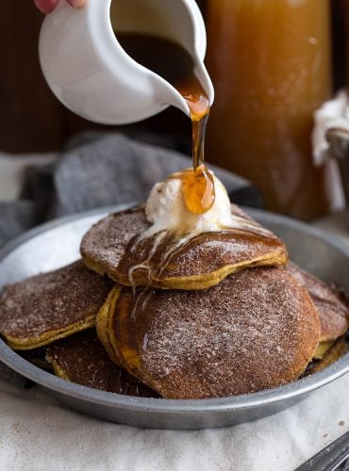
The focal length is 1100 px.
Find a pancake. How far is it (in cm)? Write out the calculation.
Location: (213, 335)
Opposite edges: (102, 341), (319, 328)
Apparent size = √((319 - 102)² + (341 - 328)²) = 217 px
Physical size ≈ 10.3 cm
Distance from the camera = focal length × physical size / apparent size = 1100 × 10.3 / 217 = 52.2 cm
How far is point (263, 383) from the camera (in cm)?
50.7
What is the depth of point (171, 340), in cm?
51.8
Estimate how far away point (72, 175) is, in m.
0.724
